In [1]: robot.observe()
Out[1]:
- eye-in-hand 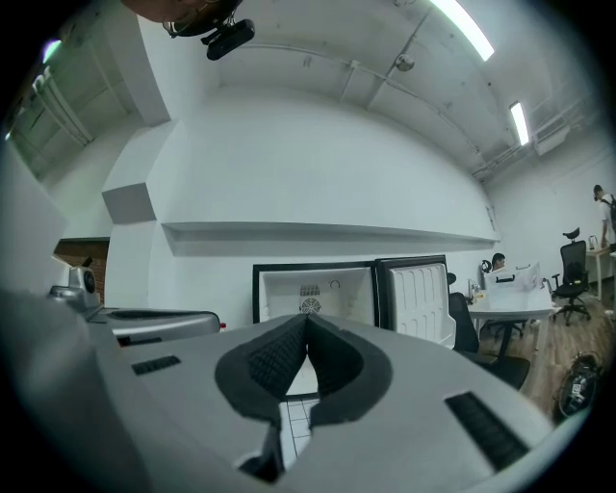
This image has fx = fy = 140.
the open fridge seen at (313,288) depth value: 25.2 inches
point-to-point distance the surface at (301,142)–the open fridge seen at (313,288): 36.6 inches
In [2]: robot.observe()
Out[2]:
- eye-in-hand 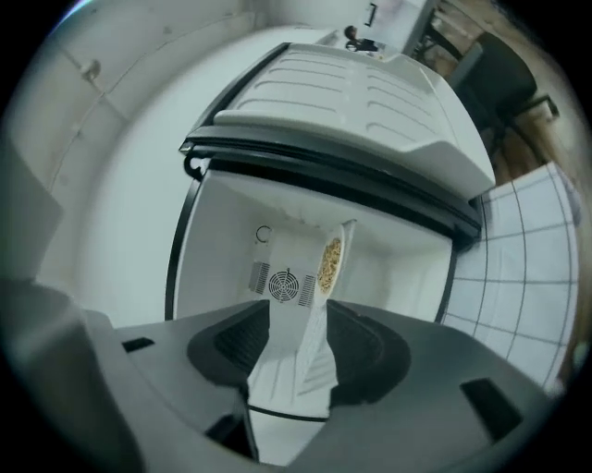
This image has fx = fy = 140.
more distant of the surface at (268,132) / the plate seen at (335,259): the plate seen at (335,259)
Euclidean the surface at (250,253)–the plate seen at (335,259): 9.8 inches
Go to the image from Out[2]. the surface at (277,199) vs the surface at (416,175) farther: the surface at (277,199)
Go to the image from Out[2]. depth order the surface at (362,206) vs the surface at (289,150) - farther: the surface at (362,206)
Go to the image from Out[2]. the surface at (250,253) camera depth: 14.7 inches
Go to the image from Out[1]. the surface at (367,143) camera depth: 41.7 inches
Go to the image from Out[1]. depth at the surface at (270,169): 30.1 inches
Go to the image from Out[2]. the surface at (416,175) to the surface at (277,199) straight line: 7.3 inches
